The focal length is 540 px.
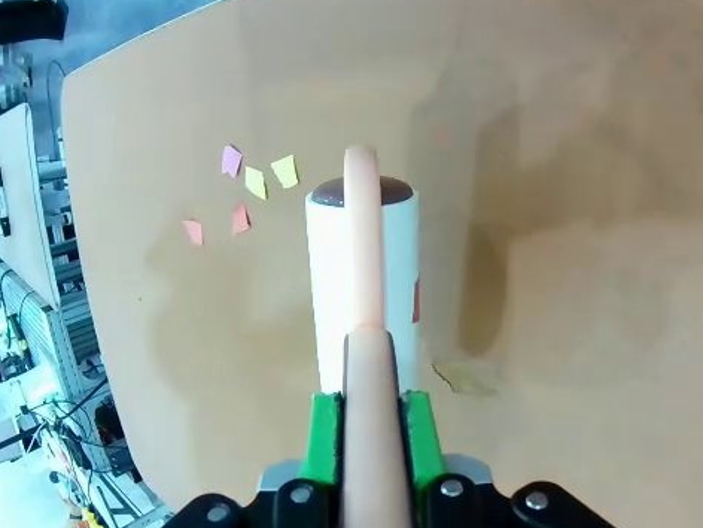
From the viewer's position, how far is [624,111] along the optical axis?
0.585ft

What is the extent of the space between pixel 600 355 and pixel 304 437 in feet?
0.756

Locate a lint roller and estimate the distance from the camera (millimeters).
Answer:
(361, 278), 159 millimeters

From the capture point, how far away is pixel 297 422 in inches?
14.60

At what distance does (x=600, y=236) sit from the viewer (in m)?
0.197

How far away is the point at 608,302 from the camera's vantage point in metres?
0.199

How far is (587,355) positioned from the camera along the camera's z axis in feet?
0.690

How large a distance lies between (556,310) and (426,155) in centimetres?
9.1

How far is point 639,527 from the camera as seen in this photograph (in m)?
0.203

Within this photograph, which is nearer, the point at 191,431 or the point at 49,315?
the point at 191,431

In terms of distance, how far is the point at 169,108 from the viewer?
39.6 cm

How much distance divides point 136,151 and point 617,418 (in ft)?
1.406

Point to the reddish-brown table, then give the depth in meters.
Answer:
(633, 205), 0.184 meters

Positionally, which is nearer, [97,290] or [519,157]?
[519,157]

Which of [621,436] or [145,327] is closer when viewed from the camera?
[621,436]

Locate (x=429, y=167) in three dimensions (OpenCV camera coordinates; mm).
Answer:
(36, -45, 246)

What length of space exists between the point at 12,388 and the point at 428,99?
164.4cm

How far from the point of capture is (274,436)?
0.397 meters

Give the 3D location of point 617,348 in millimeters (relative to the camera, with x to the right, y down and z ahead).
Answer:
(108, 33, 200)
